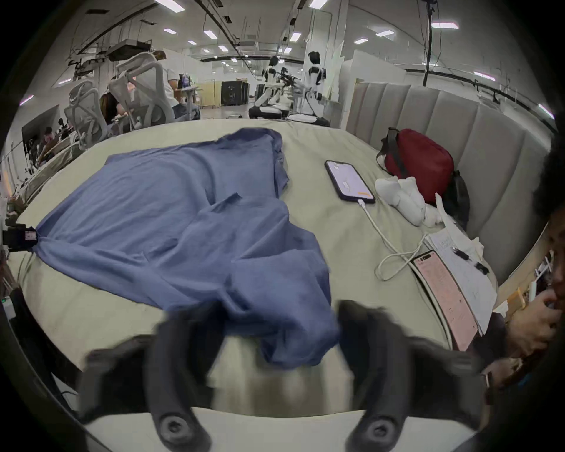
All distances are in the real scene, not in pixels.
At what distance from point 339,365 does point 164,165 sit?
0.435 metres

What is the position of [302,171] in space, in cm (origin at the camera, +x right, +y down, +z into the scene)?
(4.2, -11.9, 34.8)

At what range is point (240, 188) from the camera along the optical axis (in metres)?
0.243

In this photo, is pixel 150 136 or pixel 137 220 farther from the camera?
pixel 150 136

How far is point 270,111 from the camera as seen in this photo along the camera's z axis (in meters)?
2.876

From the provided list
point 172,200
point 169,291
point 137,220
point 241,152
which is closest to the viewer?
point 169,291

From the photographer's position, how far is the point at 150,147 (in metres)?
0.421

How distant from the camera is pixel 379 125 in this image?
0.585 m

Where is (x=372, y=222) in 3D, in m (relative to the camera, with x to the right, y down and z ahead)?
(0.142, -0.005, 0.243)

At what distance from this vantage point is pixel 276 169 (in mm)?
303

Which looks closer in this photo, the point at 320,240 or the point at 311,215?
the point at 320,240

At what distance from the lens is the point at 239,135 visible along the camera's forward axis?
0.396m

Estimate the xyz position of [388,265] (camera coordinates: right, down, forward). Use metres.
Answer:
(0.133, 0.049, 0.180)

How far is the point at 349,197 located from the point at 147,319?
331 millimetres

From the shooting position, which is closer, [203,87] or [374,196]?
[374,196]

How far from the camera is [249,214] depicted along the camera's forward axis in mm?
187

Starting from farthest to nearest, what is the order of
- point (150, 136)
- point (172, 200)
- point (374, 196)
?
1. point (150, 136)
2. point (374, 196)
3. point (172, 200)

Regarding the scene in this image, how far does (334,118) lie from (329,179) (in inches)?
126.20

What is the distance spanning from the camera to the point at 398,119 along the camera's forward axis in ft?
1.530

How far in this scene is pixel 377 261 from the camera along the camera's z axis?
0.603 ft

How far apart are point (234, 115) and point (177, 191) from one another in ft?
14.986

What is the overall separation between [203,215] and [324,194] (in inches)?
8.07

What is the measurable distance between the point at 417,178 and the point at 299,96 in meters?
3.399
